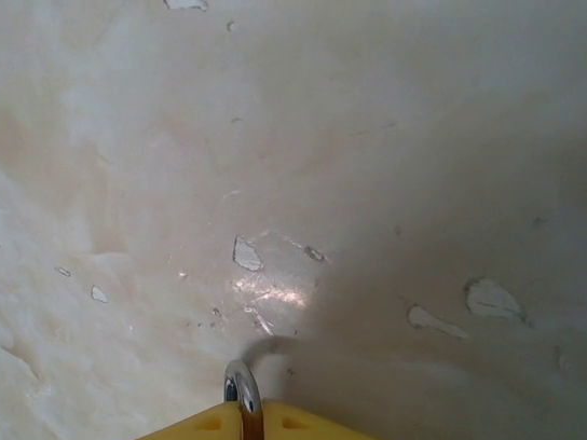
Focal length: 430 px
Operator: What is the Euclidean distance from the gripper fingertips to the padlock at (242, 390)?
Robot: 0.8 centimeters.
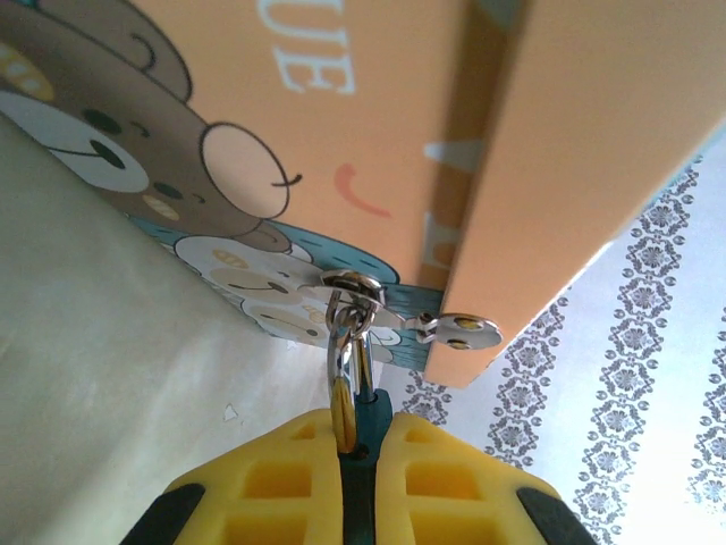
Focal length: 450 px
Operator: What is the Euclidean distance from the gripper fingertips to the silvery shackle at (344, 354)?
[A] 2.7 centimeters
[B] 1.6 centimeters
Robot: A
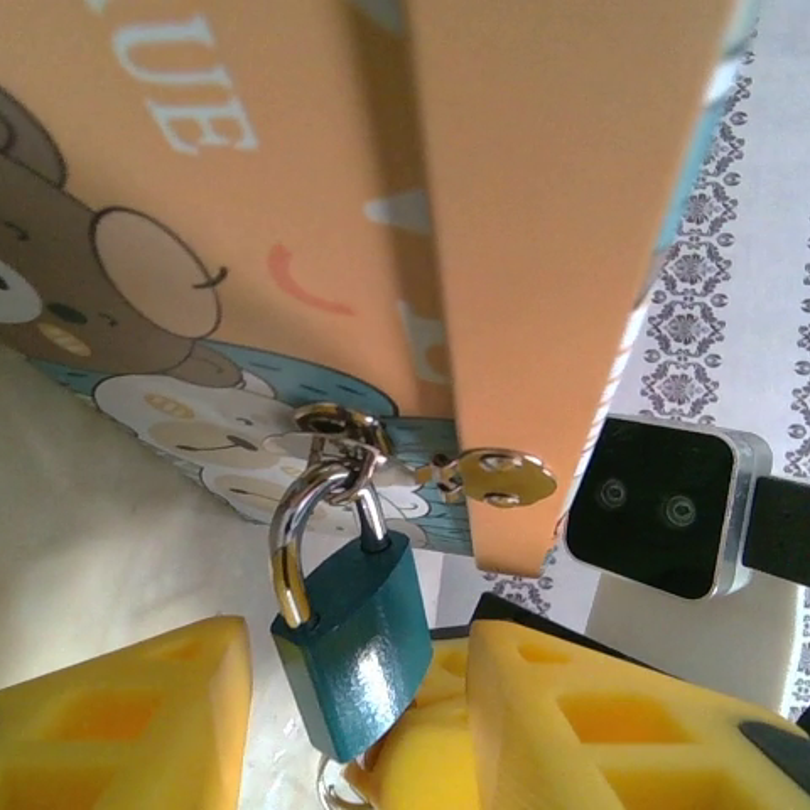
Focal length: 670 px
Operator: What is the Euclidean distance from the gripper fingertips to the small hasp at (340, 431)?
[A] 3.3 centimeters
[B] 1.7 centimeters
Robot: A
